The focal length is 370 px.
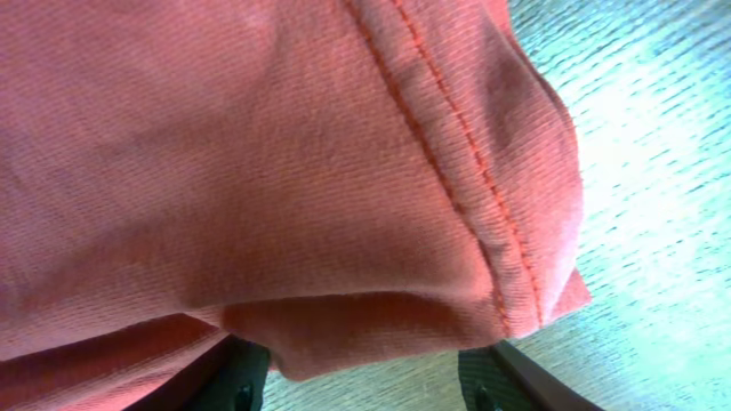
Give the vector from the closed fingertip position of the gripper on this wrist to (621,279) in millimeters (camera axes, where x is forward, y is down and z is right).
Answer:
(4, -15, 70)

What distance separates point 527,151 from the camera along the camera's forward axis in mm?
63

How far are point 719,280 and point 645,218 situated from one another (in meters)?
0.036

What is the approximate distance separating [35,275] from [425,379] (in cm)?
10.3

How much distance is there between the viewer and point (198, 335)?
0.305 ft

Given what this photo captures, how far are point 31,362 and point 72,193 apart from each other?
54 millimetres

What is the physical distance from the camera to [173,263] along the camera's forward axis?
79 millimetres

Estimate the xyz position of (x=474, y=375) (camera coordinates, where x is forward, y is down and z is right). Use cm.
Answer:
(8.4, 3.9, 2.6)

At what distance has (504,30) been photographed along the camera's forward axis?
6.5cm

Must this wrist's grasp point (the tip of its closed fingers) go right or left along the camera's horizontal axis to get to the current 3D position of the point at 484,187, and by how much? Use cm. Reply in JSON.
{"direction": "right", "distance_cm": 2.1}

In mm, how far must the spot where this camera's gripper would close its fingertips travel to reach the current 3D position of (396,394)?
32

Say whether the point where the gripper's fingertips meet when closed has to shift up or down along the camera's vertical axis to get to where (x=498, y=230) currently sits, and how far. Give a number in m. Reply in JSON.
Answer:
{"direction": "up", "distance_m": 0.030}

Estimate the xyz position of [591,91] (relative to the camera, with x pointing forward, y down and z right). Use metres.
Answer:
(0.075, -0.023, 0.047)

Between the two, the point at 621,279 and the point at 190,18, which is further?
the point at 621,279

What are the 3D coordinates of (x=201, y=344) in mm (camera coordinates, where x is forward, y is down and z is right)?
(93, 36, -41)

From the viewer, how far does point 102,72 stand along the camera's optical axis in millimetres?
65

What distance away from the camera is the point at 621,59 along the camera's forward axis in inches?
2.84

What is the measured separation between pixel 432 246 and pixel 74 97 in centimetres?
7.0

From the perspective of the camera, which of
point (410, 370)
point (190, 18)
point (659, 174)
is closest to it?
point (190, 18)

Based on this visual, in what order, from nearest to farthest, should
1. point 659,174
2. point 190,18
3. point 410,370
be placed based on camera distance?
point 190,18 < point 659,174 < point 410,370

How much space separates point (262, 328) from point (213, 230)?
2.7cm

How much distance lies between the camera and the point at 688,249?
0.314 feet

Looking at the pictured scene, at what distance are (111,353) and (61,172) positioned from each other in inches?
1.94

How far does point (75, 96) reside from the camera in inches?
2.62

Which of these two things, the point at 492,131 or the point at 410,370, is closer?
the point at 492,131

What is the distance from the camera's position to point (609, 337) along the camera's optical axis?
109mm

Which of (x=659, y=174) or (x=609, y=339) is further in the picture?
(x=609, y=339)
